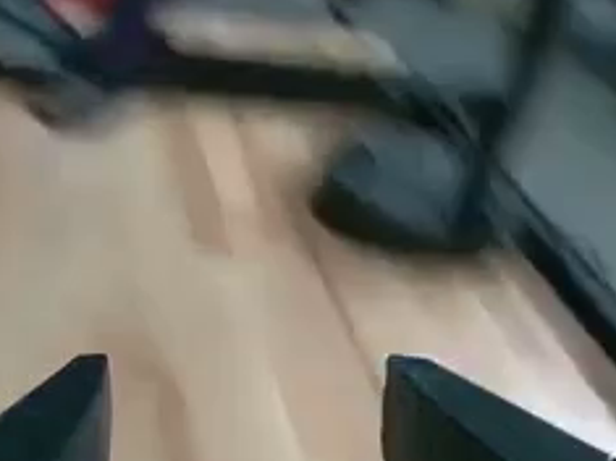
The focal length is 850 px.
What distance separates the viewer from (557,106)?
3.501 m

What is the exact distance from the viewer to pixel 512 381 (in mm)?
425

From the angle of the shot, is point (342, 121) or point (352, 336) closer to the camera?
point (352, 336)

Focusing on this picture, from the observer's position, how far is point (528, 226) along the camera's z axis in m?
0.533

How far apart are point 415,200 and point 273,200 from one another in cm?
8.4

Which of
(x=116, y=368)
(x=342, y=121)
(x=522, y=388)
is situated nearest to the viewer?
(x=116, y=368)

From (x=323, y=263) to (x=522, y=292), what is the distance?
116mm

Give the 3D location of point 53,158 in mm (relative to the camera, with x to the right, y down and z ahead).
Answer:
(-156, -44, 505)

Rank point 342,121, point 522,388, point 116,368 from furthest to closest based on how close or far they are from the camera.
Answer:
point 342,121 > point 522,388 > point 116,368

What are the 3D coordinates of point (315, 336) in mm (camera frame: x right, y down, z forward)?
(2, 51, 417)

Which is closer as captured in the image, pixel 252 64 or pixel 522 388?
pixel 522 388

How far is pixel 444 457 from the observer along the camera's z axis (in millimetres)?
91

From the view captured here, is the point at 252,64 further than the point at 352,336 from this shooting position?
Yes

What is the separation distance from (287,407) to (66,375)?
0.922ft

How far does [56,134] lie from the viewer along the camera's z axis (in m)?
0.534

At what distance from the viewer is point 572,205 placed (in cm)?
273.1

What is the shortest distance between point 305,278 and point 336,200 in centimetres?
6.5

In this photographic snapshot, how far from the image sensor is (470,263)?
0.512 metres

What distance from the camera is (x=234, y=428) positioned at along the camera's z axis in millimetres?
349

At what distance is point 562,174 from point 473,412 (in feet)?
9.711

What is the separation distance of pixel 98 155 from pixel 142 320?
166mm

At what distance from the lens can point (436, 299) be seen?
472mm

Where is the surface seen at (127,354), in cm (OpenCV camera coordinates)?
(-8.1, 5.5, 37.0)
